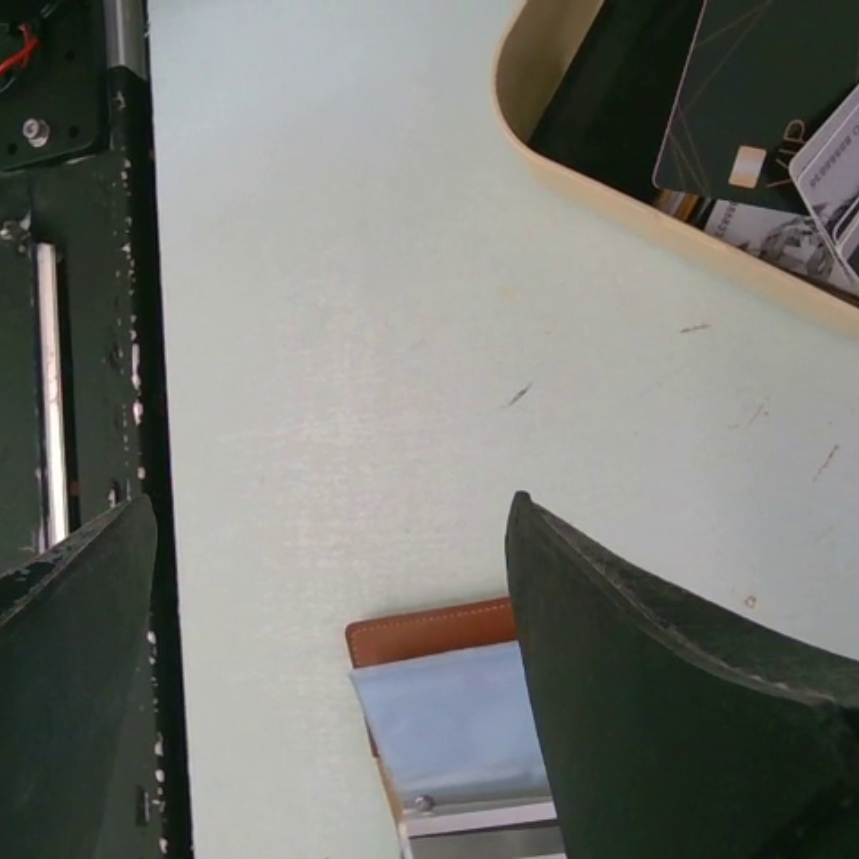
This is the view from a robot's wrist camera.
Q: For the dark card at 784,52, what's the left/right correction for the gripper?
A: Right 0.15 m.
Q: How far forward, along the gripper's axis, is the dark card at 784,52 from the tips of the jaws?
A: Approx. 0.18 m.
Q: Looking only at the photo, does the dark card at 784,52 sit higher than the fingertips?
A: Yes.
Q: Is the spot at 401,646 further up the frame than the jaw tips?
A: No.
